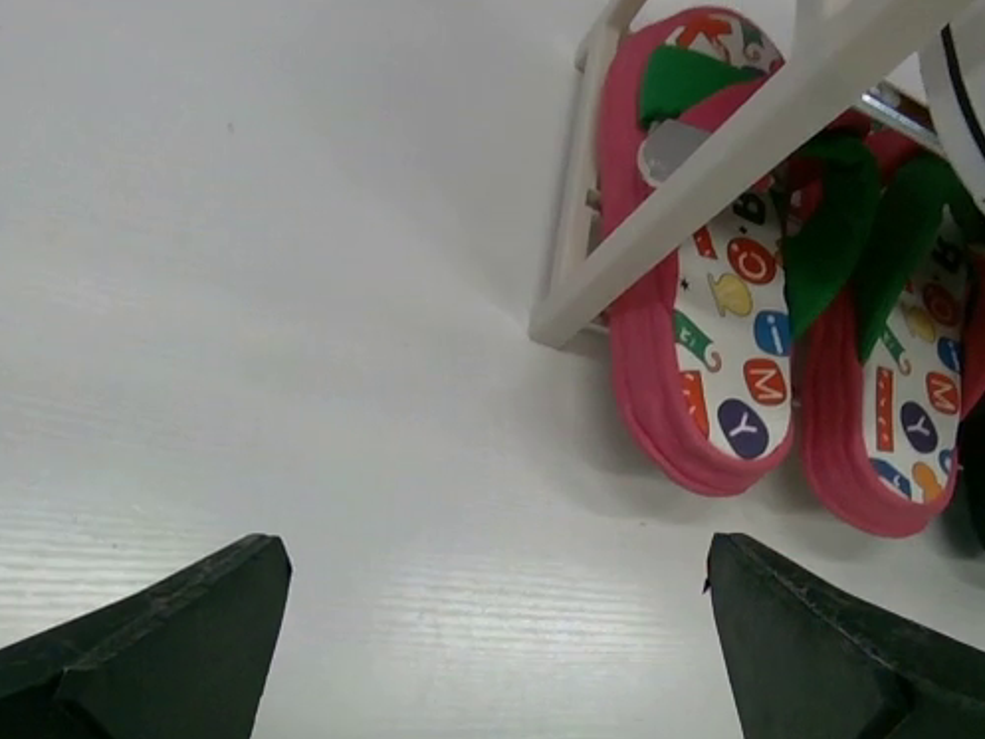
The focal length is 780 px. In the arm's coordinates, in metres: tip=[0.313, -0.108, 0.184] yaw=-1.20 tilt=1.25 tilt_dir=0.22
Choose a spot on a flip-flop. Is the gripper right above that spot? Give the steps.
Flip-flop: at (888, 389)
Spot straight below the gripper: (328, 640)
Error right in the picture ≈ 0.240 m
Error up in the picture ≈ 0.119 m
Picture right, in the arm's axes = (cos(yaw), sin(yaw)) = (cos(-1.20), sin(-1.20)) = (0.362, -0.932)
Picture up, in the arm's axes = (-sin(yaw), cos(yaw)) = (0.932, 0.362)
Move = error right × picture right + error up × picture up = 0.240 × (0.362, -0.932) + 0.119 × (0.932, 0.362) = (0.198, -0.181) m
Goal = tip + move = (0.313, -0.108) + (0.198, -0.181) = (0.511, -0.289) m
Distance to move = √(0.198² + (-0.181)²) = 0.268 m
Lined up (within 0.02 m)? 0.268 ≥ 0.02, so no
